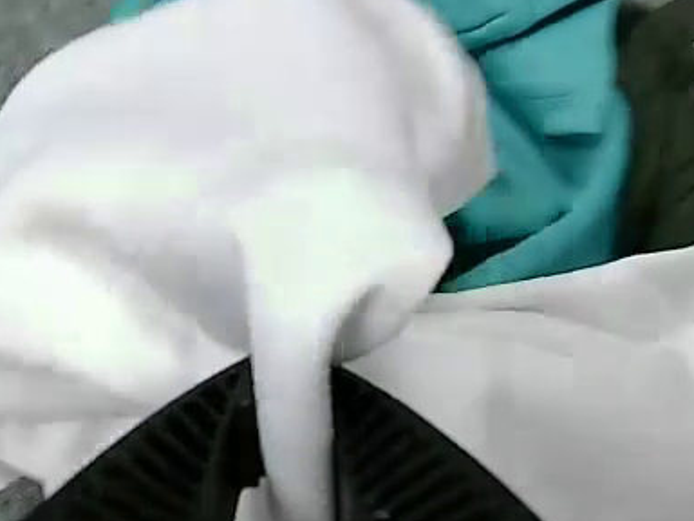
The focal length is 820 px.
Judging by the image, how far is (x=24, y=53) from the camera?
288 mm

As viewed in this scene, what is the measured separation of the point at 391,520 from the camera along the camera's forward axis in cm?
9.2

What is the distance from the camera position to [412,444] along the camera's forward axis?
10.5 centimetres

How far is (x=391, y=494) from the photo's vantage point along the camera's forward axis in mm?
96

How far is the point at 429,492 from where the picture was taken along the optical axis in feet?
0.316

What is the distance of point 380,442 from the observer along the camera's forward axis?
10.5 cm

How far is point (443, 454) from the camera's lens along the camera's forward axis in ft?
0.336

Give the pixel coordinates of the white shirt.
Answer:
(179,201)

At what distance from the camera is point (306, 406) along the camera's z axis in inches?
4.75
